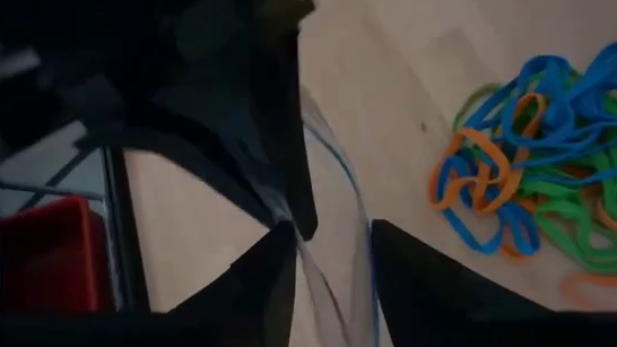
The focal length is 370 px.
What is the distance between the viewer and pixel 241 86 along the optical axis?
9.6cm

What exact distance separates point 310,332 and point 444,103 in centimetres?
20.1

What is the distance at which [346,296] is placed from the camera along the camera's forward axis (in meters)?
0.28

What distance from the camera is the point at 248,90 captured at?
0.10 meters

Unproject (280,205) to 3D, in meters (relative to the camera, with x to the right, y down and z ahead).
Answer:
(-0.009, 0.010, 0.120)

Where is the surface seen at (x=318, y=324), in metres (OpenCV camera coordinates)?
(0.007, 0.117, 0.283)

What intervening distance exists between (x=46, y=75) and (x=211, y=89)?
1.81 inches

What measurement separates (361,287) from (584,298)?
13.5 centimetres

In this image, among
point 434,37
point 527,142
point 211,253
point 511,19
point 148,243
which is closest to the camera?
point 527,142

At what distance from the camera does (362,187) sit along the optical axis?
0.29 meters

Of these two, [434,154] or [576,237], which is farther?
[434,154]

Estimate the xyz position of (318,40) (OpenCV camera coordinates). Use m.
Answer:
(0.009, -0.123, 0.337)

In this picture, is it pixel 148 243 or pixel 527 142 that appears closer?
pixel 527 142

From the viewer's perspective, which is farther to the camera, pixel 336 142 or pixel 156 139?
pixel 336 142

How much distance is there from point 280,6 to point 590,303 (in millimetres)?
228

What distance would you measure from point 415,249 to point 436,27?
246 millimetres

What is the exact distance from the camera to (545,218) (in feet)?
0.69

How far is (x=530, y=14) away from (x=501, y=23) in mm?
18

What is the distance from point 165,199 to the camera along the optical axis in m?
0.40

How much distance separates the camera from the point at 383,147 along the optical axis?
11.17 inches

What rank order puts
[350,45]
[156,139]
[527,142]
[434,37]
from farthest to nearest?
1. [350,45]
2. [434,37]
3. [527,142]
4. [156,139]

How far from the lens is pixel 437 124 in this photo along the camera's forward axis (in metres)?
0.27

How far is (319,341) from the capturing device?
0.917 ft
